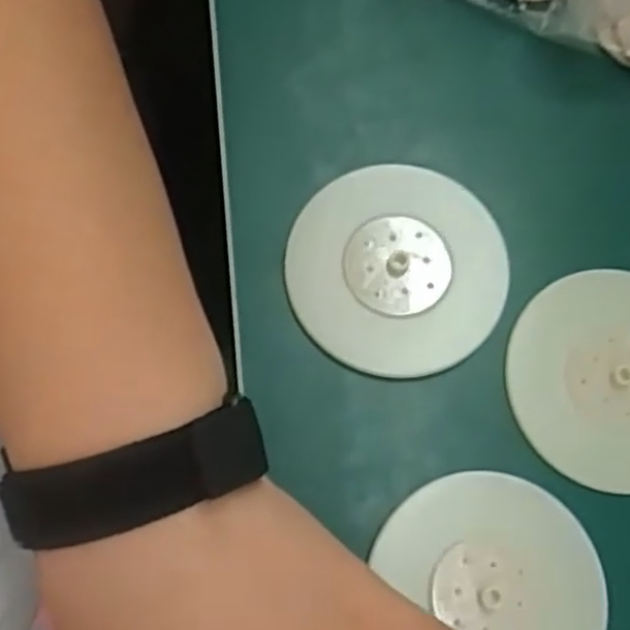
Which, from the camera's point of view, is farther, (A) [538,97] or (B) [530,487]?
(A) [538,97]

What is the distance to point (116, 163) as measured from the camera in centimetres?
23.9

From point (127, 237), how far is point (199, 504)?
0.079 metres

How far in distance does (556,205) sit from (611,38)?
0.079 m

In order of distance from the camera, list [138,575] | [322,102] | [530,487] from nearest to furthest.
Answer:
[138,575]
[530,487]
[322,102]

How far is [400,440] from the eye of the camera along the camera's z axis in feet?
0.967

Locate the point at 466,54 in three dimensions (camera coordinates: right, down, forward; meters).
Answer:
(0.064, -0.111, 0.334)

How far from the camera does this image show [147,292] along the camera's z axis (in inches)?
8.89

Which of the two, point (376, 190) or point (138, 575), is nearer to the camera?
point (138, 575)

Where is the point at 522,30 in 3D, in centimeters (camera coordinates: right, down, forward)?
(8.9, -12.3, 33.9)

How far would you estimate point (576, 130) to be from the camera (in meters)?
0.330

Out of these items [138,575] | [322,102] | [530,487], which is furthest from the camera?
[322,102]

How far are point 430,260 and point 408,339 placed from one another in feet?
0.106

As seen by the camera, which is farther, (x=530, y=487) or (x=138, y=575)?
(x=530, y=487)

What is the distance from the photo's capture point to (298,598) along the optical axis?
8.45 inches

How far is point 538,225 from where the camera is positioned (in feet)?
1.041

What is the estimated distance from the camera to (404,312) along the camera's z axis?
0.305 meters

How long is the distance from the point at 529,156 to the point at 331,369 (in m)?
0.121

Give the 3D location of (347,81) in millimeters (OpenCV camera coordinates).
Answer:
(14, -97, 329)

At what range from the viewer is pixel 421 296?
11.99 inches

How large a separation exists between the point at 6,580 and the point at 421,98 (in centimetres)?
24.7

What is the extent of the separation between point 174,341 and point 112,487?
0.147 feet

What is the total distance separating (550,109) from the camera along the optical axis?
0.332m
